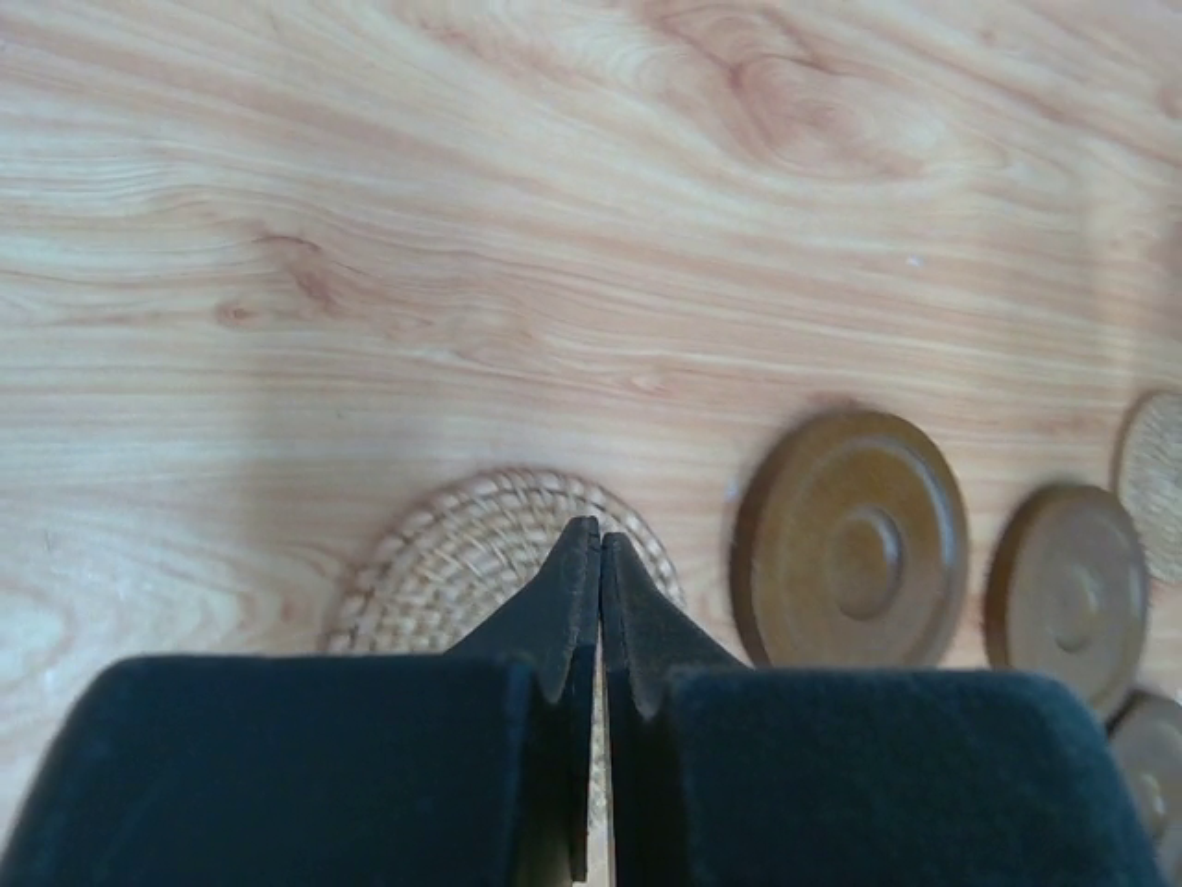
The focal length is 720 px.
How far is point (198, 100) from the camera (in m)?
0.170
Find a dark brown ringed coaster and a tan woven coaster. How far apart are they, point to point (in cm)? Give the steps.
Dark brown ringed coaster: pixel (852, 531), depth ≈ 25.6 cm
Tan woven coaster: pixel (1151, 451), depth ≈ 35.6 cm
Gap in the image plane ≈ 18.8 cm
Depth gap = 35.6 - 25.6 = 10.0 cm
Total distance = √(gap in the image plane² + depth gap²) = √(18.8² + 10.0²) = 21.3 cm
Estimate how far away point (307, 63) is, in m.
0.181
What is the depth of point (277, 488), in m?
0.177
